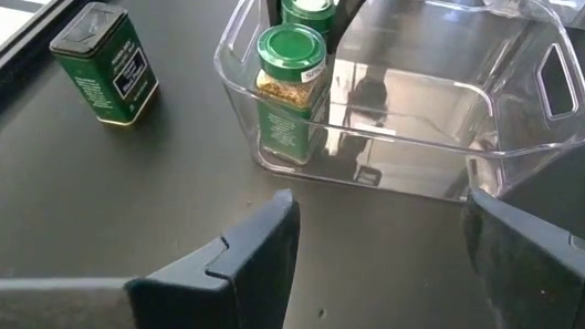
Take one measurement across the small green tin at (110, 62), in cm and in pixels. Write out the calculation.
True span ≈ 5.8 cm
Edges: (78, 86), (139, 42)
Apparent span = √((139 − 78)² + (86 − 42)²) = 75 px
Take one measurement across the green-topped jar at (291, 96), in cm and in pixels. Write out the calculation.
True span ≈ 10.4 cm
Edges: (291, 24), (291, 161)
Apparent span = 161 − 24 = 137 px
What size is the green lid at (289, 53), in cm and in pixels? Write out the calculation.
True span ≈ 4.2 cm
Edges: (259, 53), (325, 53)
Apparent span = 325 − 259 = 66 px
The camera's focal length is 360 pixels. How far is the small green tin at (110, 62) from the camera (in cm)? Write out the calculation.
Depth = focal length × true span / apparent span = 360 × 5.8 / 75 = 27.8 cm
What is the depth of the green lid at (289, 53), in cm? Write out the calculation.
Depth = focal length × true span / apparent span = 360 × 4.2 / 66 = 22.9 cm
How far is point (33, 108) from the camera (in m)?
0.32
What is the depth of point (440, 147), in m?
0.24
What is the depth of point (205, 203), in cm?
28.6
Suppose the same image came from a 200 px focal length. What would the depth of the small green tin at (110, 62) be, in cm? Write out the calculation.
Depth = focal length × true span / apparent span = 200 × 5.8 / 75 = 15.5 cm
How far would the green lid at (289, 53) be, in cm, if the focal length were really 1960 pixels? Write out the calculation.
Depth = focal length × true span / apparent span = 1960 × 4.2 / 66 = 124.7 cm
